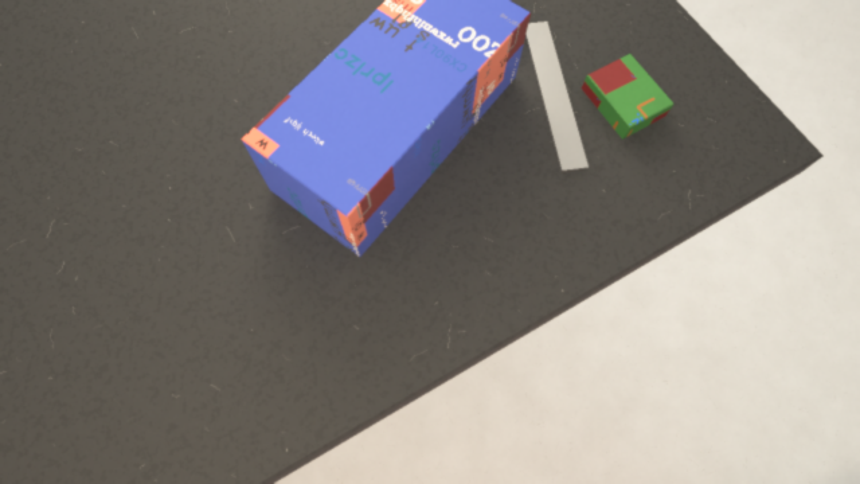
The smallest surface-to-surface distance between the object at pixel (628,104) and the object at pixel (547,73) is 1.2 centimetres.
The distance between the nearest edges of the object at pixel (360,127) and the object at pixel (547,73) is 1.6 centimetres.
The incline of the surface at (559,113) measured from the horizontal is 0°.
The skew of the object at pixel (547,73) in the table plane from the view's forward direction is 10°.
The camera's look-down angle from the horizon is 69°.
